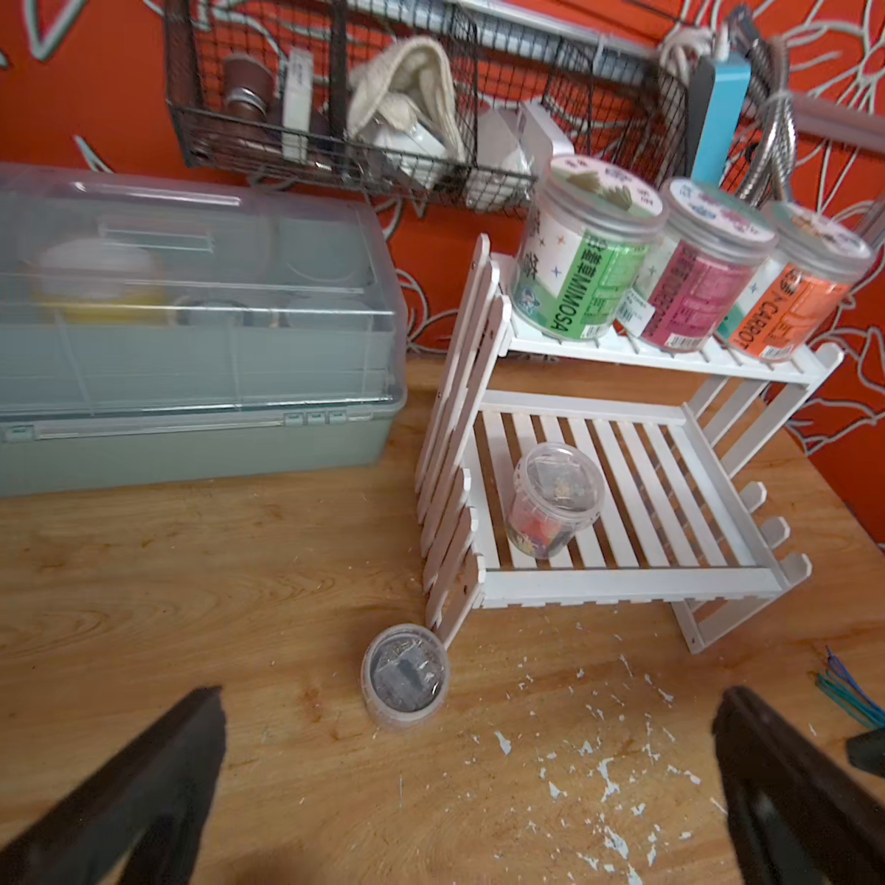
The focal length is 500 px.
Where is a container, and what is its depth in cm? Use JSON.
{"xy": [596, 213], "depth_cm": 28.5}
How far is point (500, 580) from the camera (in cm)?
36.8
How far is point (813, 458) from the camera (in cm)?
88.5
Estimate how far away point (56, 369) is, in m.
0.376
